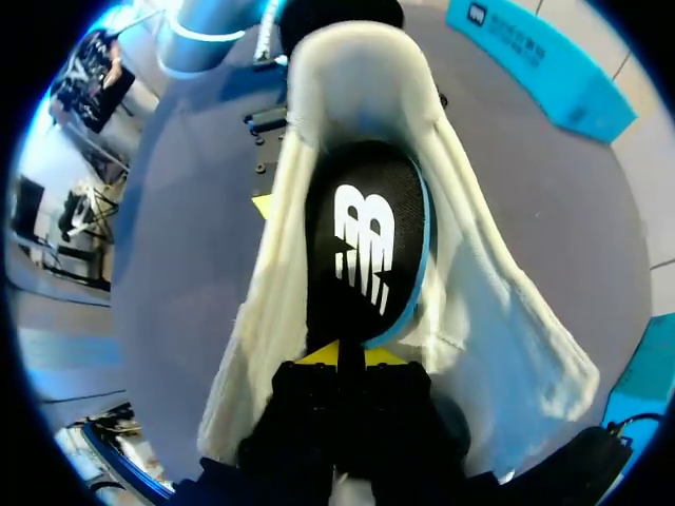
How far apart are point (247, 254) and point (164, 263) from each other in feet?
0.333

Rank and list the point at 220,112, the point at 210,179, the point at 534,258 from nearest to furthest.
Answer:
the point at 534,258 < the point at 210,179 < the point at 220,112

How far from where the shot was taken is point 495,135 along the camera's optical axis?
16.8cm

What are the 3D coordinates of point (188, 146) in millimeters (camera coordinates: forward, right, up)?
(184, -195, 134)

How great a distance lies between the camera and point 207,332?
14.2 cm

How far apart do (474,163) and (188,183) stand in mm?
274

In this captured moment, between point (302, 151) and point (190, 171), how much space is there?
191 millimetres

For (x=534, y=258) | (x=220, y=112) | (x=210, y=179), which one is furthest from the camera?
(x=220, y=112)

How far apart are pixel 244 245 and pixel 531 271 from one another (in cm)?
23.3

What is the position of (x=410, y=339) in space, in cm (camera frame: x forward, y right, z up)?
(13.3, 3.8, -5.2)

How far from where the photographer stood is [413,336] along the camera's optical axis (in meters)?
0.133

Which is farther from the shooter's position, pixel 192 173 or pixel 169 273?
pixel 192 173

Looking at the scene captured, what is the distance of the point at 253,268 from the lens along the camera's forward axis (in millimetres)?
150

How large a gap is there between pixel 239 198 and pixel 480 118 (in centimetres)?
25.1

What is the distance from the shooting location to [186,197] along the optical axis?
16.8 centimetres

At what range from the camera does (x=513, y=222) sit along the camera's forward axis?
0.492ft

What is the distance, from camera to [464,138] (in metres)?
0.167

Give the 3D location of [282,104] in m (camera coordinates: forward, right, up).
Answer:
(0.113, -0.045, 0.100)

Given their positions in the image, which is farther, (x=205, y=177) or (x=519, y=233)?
(x=205, y=177)

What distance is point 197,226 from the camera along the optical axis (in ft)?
0.526

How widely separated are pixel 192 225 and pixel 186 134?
5.83 inches

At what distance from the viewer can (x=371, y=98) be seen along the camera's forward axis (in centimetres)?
6.1
